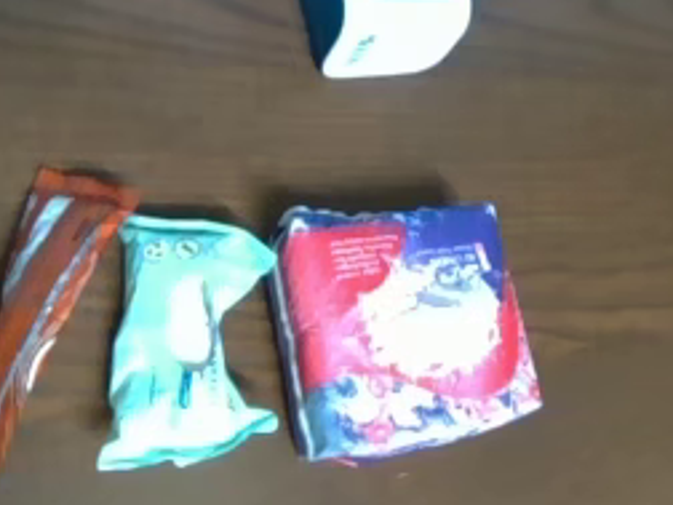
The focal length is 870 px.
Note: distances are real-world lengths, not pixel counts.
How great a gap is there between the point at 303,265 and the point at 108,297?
0.098 metres

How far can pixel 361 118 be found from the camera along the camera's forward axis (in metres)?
0.532

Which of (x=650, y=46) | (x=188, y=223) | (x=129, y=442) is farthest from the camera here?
(x=650, y=46)

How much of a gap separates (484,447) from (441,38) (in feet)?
0.802

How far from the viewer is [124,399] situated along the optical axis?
1.322 feet

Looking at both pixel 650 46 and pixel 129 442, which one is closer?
pixel 129 442

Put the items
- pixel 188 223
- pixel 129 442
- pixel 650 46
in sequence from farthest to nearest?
1. pixel 650 46
2. pixel 188 223
3. pixel 129 442

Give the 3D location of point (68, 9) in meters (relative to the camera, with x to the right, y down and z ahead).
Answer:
(-0.143, -0.131, 0.466)

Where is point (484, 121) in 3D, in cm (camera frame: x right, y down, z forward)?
(10.0, -8.8, 57.6)

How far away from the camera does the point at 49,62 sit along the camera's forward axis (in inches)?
17.89

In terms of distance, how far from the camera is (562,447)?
53.9 centimetres

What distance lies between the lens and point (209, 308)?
0.420 metres

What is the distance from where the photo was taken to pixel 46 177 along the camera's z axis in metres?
0.434

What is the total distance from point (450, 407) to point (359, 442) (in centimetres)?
5.3

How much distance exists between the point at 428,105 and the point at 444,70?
1.22 inches

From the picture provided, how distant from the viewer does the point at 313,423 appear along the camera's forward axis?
425 mm

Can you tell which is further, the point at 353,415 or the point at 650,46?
the point at 650,46

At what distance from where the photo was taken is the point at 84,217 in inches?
16.43

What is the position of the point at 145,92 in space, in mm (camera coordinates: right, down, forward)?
(-103, -88, 475)

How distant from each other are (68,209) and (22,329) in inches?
2.41

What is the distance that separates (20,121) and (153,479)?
0.621 ft

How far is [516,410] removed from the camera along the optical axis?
46.2 cm

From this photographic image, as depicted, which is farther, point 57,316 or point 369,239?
point 369,239
